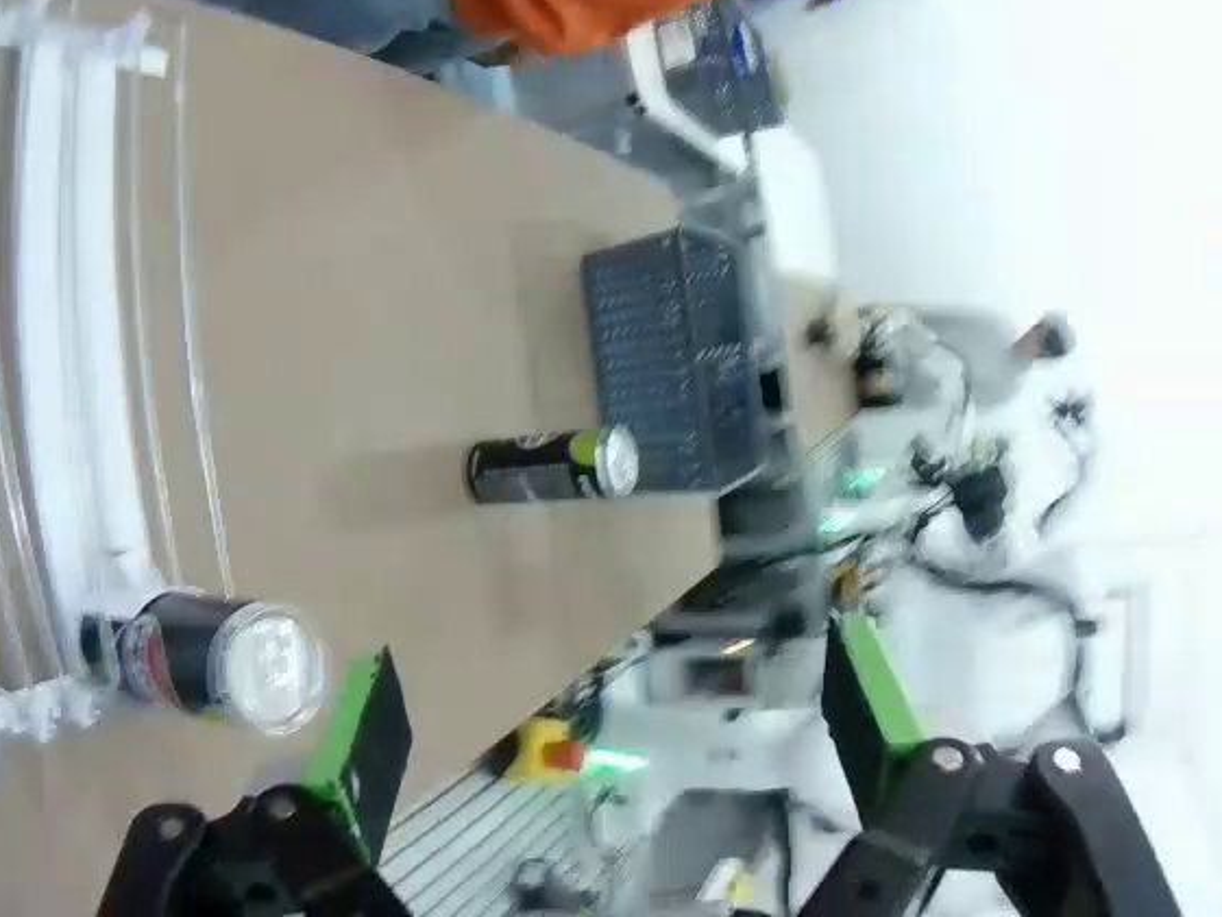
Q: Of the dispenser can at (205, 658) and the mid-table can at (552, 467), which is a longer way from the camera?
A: It's the mid-table can.
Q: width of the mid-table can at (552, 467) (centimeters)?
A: Approximately 5.2 cm.
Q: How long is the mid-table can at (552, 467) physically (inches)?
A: Estimated 5.9 in.
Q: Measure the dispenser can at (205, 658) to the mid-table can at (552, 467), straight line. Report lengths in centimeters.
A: Close to 37.5 cm.
